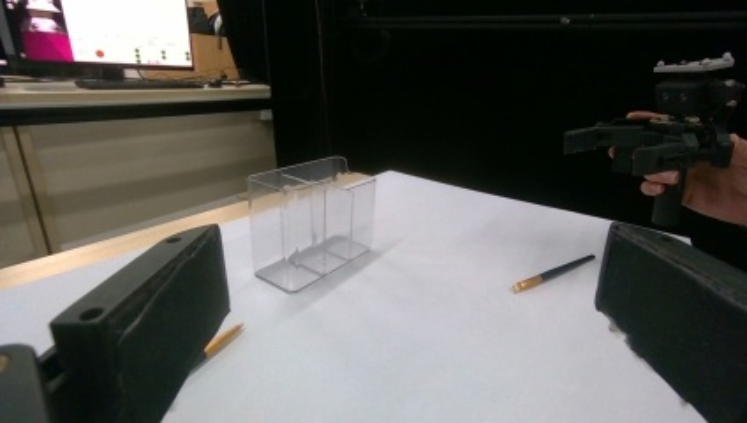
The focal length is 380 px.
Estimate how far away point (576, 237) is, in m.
0.511
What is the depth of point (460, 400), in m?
0.249
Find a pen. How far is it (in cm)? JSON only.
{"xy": [527, 284], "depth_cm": 38.1}
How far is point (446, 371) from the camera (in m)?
0.274
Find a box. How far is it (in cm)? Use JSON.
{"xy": [312, 198], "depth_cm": 33.8}
